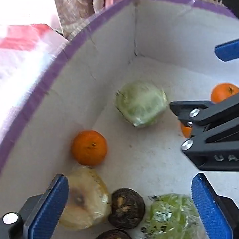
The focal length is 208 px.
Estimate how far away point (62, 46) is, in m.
0.158
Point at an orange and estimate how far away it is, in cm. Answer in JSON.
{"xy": [88, 147], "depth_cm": 20.2}
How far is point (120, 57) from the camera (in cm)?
23.8
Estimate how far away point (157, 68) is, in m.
0.298
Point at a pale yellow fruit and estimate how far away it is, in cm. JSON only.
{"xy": [83, 203], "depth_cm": 17.8}
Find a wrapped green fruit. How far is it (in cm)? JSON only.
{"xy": [172, 226], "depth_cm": 16.7}
